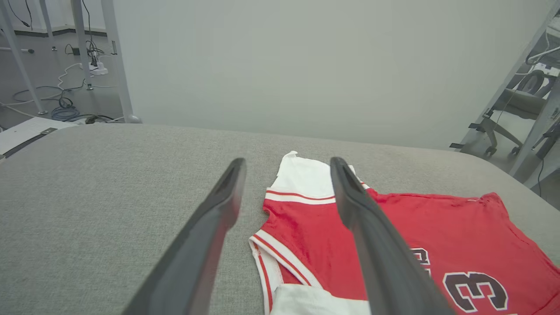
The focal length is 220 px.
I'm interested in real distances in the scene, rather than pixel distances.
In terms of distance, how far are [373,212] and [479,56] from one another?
33.63 inches

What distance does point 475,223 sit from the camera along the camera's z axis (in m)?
0.327

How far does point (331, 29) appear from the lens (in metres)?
0.558

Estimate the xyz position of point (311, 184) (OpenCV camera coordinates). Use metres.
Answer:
(0.049, 0.054, 0.329)

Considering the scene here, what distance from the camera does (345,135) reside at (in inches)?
29.79

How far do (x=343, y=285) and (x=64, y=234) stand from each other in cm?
29.8

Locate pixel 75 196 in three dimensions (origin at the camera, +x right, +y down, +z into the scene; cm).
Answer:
(-25.4, 5.8, 25.4)

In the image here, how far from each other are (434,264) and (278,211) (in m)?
0.202

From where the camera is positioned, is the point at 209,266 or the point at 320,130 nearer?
the point at 209,266

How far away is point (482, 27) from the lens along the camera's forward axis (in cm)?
57.3

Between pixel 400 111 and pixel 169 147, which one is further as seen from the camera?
pixel 400 111

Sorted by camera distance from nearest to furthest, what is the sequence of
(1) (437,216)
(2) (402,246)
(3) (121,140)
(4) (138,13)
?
(2) (402,246), (1) (437,216), (3) (121,140), (4) (138,13)

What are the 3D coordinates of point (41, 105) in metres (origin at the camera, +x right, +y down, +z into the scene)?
(-1.284, -0.240, 1.078)

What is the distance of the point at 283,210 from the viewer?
0.273 m

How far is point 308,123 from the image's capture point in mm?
719

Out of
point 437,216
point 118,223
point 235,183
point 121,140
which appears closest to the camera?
point 235,183

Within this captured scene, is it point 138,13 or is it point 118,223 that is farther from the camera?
point 138,13

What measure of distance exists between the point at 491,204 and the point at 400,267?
0.464 metres

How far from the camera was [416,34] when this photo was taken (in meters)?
0.578

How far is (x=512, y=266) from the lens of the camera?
0.890ft

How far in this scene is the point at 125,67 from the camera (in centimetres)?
57.8

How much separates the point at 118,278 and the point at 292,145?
12.97 inches

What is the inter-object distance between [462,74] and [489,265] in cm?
62.7
